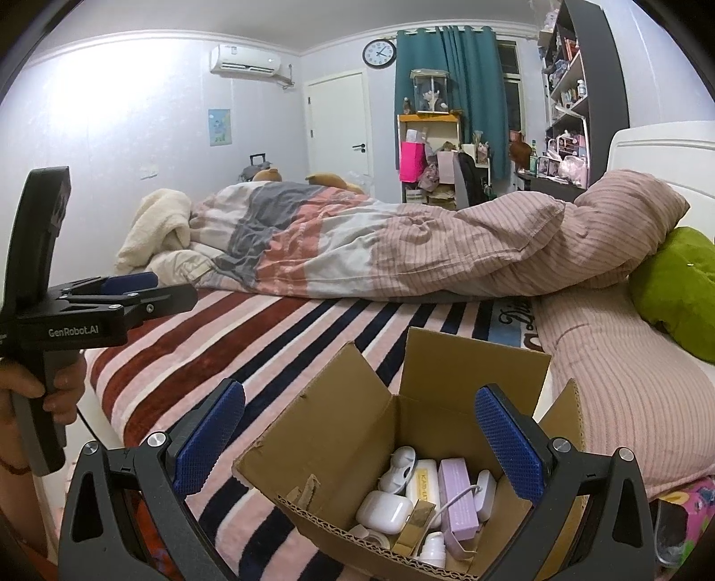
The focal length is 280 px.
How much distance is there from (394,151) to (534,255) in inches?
110.34

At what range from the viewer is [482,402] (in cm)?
9.8

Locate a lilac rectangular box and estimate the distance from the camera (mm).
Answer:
(462, 517), 178 mm

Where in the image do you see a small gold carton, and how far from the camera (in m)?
(416, 523), 0.189 m

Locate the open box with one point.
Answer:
[357,429]

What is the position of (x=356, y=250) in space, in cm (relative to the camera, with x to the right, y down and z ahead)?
(0.0, -12.4, 61.5)

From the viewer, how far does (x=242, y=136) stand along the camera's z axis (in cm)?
230.2

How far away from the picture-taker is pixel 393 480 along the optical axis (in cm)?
24.0

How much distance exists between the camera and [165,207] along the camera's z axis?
707 mm

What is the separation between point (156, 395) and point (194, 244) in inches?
22.93

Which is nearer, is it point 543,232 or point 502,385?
point 502,385

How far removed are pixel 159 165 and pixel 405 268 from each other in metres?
2.345

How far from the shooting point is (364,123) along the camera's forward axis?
2.705 meters

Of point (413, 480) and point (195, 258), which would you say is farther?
point (195, 258)

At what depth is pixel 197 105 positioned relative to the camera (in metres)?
1.734

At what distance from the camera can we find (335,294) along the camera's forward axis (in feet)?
2.038

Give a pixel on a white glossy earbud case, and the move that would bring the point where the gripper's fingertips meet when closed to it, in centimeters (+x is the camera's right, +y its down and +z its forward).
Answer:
(384, 511), offset (2.6, 15.9, 7.7)

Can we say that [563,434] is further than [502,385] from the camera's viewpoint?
No

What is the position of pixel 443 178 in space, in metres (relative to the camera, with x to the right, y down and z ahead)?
(0.810, -1.185, 2.288)

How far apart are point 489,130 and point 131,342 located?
2.977 meters

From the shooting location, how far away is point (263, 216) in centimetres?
79.0
